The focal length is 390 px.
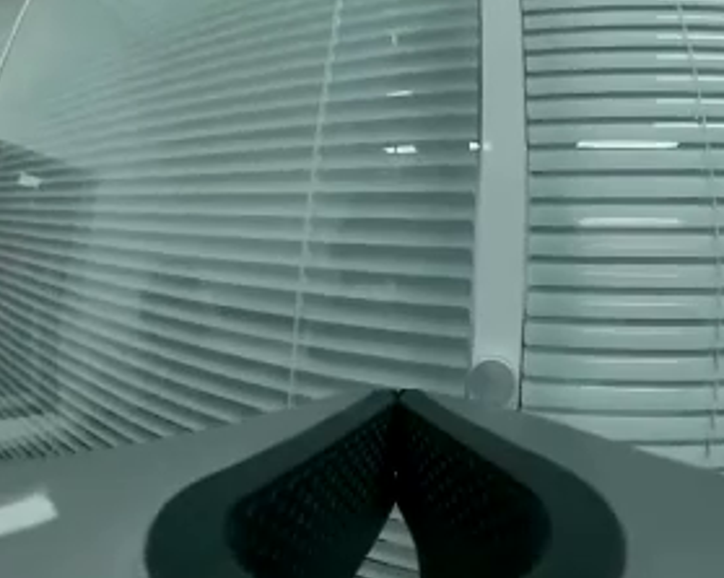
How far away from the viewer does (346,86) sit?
1.135 feet

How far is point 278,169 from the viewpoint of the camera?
14.74 inches

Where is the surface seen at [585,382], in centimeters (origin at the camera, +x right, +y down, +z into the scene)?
(15.6, 7.2, 25.5)

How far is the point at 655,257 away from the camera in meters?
0.23

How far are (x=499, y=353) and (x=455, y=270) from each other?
74mm

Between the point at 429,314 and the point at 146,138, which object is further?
the point at 146,138

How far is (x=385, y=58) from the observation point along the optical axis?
32.9cm

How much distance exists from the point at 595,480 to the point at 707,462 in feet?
0.88

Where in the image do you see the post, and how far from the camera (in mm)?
(496, 79), 265 mm

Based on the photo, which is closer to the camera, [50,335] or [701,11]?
[701,11]

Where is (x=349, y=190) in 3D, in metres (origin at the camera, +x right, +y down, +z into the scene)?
(-0.013, -0.087, 0.342)

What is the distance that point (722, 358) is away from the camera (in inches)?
8.39

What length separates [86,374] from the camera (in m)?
0.49

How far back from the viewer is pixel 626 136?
0.789 feet

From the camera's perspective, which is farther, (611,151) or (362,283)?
(362,283)

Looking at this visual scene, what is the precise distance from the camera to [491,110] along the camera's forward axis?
268 mm

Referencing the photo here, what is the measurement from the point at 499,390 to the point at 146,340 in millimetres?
389

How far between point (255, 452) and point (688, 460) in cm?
30.2
